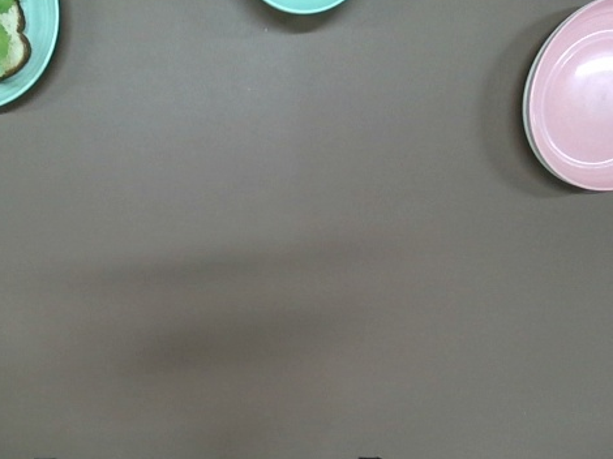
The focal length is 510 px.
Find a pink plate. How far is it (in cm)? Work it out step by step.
Pixel: (598, 90)
Edges: (588, 4), (588, 189)
Size in pixels = 189 − 4 = 185 px
Physical size ≈ 18.8 cm
Depth = focal length × physical size ÷ size in pixels = 510 × 18.8 ÷ 185 = 51.8 cm
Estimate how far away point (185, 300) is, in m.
0.595
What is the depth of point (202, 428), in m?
0.640
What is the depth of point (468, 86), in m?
0.545
